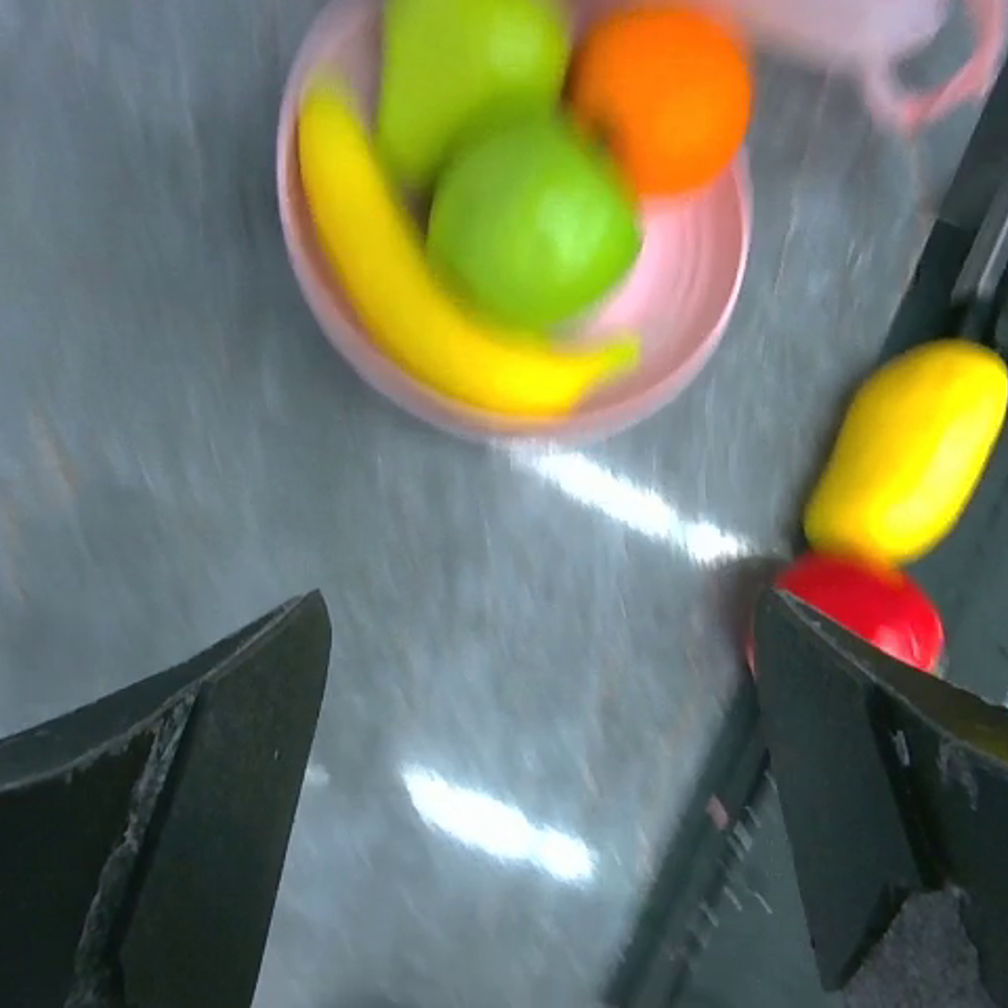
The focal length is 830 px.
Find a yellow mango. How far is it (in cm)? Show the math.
Pixel: (920, 429)
Edge pixels: (865, 556), (958, 340)
Size in pixels = sqrt((958 - 865)**2 + (556 - 340)**2) = 235 px
True size ~ 11.2 cm
Distance = focal length * true size / size in pixels = 830 * 11.2 / 235 = 39.6 cm
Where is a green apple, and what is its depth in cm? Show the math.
Pixel: (467, 64)
Edge pixels: (381, 95), (559, 95)
Size in pixels = 559 - 381 = 178 px
True size ~ 6.8 cm
Distance = focal length * true size / size in pixels = 830 * 6.8 / 178 = 31.7 cm
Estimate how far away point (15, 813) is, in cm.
6.1
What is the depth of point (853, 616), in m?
0.334
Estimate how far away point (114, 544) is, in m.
0.315
